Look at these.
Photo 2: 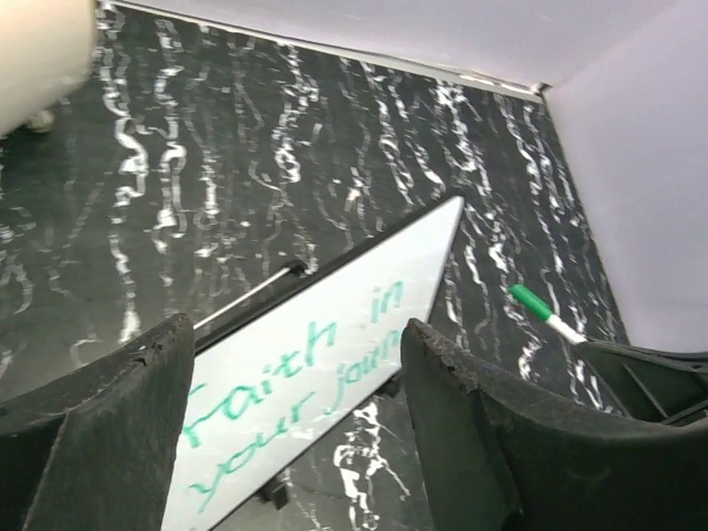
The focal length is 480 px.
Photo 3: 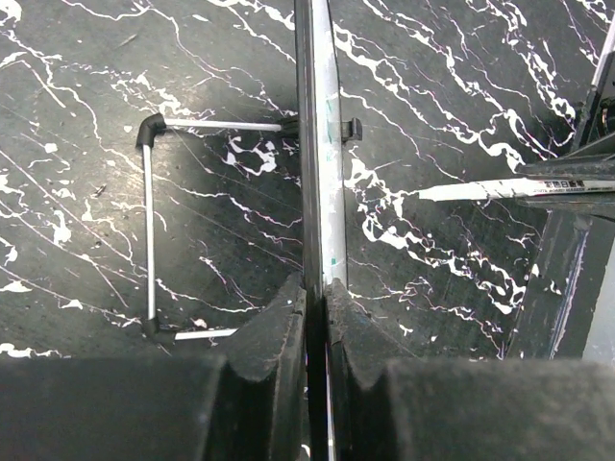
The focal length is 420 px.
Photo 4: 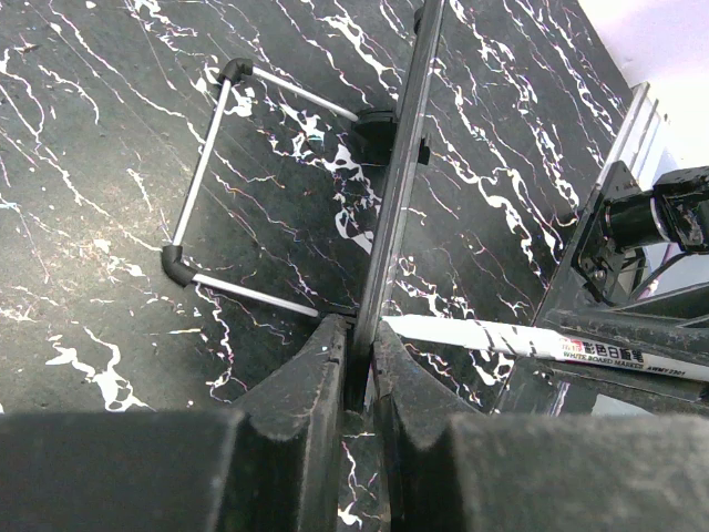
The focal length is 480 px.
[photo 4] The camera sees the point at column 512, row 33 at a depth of 537 millimetres.
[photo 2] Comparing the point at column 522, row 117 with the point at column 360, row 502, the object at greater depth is the point at column 522, row 117.
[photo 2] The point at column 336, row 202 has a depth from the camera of 558 millimetres.
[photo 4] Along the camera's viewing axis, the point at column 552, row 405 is 456 millimetres out.
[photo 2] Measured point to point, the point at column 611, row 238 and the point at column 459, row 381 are 815 millimetres apart.
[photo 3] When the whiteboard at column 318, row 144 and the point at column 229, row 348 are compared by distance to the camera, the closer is the point at column 229, row 348.
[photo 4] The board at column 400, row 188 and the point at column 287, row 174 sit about 218 millimetres from each other.
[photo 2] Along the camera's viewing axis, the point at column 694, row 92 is 729 millimetres out.
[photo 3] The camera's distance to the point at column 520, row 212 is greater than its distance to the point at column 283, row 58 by 105 millimetres.
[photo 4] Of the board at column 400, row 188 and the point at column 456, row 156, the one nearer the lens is the board at column 400, row 188.
